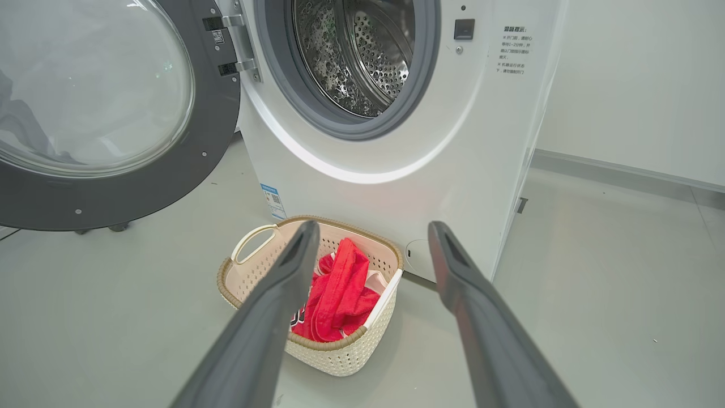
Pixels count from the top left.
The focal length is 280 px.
> Which of the perforated steel drum at pixel (357, 50) and the basket at pixel (334, 347) is at the front, depth-wise?
basket
> Depth check: which is nearer the camera, the washing machine door at pixel (97, 107) or the grey floor at pixel (112, 318)?
washing machine door
> Please tell me the depth of the clothes at pixel (339, 295) as seen from the camera. In cm, please. Digits only.
44.4
> please estimate depth for the point at (577, 257)
In cm, please. Digits only.
59.4
> What distance is the small blue label at pixel (274, 199) from the camera at (cm)? Digits only.
72.0
> I want to know how far the point at (402, 296) is from the clothes at pixel (339, 295). In cm, please. Digits only.
17.0
> Find the distance between the basket at pixel (334, 347) and the point at (623, 81). In cm, please. Digits only.
96.5
